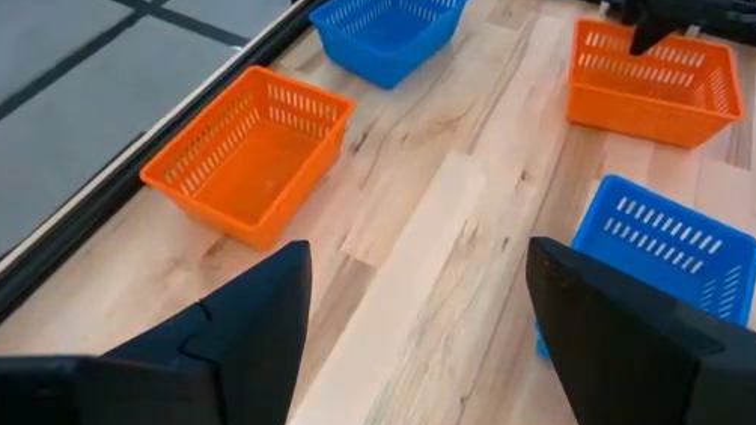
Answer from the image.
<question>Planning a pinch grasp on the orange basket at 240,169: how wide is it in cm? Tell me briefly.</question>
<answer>roughly 11.8 cm</answer>
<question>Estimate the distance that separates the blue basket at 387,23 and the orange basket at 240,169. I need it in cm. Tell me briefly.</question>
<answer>Estimated: 27.5 cm.</answer>
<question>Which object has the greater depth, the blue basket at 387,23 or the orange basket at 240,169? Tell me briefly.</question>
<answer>The blue basket, I'd say.</answer>
